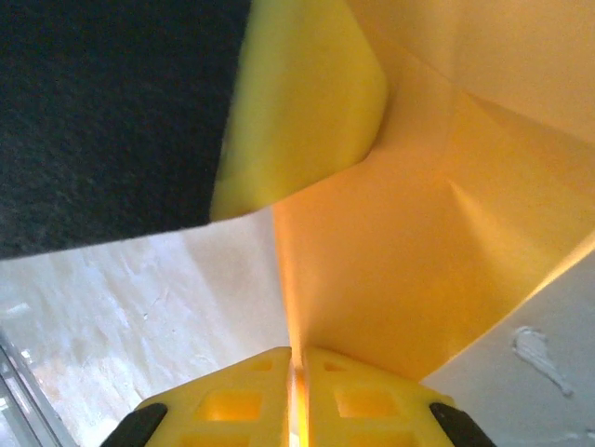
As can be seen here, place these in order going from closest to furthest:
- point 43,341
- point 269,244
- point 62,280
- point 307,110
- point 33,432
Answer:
1. point 307,110
2. point 269,244
3. point 62,280
4. point 43,341
5. point 33,432

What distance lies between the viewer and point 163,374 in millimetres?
138

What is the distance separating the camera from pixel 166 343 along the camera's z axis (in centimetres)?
13.2

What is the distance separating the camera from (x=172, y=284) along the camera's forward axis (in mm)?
124

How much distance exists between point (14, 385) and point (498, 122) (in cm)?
32.5

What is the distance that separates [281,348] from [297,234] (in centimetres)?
2.8

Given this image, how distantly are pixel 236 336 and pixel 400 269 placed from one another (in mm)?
57

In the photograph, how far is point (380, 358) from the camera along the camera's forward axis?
0.081 m

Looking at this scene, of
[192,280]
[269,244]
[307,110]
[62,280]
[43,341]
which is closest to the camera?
[307,110]

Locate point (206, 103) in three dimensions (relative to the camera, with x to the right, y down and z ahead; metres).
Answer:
(-0.010, -0.014, 0.041)

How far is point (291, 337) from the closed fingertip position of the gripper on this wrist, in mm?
7

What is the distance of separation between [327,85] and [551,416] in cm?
6.9

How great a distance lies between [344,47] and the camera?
49mm

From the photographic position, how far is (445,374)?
74mm

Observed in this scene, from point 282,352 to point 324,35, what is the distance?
2.61 inches

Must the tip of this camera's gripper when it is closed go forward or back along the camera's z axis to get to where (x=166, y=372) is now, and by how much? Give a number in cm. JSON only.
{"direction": "forward", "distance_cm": 4.2}

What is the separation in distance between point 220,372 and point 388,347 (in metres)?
0.036

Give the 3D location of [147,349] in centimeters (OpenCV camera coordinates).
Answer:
(-5.8, 4.7, 14.1)

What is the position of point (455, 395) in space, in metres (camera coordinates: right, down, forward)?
(0.032, 0.034, 0.074)

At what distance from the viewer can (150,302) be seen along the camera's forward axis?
0.440 feet

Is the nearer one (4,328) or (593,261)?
(593,261)

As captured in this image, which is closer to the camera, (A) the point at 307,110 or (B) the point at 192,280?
(A) the point at 307,110

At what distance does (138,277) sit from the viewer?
0.137m

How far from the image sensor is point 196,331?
12.1cm

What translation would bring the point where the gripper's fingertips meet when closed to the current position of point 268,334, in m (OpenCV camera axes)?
(-0.009, -0.005, 0.009)

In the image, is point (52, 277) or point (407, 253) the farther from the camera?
point (52, 277)

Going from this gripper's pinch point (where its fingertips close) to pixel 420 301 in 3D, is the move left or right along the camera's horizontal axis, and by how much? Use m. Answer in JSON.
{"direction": "right", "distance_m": 0.024}
